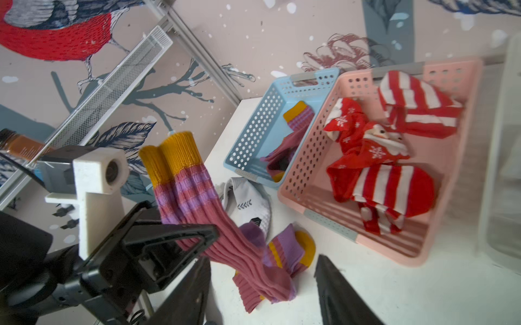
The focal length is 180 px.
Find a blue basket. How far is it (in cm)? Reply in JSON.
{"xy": [264, 131], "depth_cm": 55.8}
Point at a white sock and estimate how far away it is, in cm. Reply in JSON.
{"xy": [252, 204], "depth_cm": 44.5}
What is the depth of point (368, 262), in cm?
27.9
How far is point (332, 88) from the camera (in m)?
0.390
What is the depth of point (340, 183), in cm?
34.1
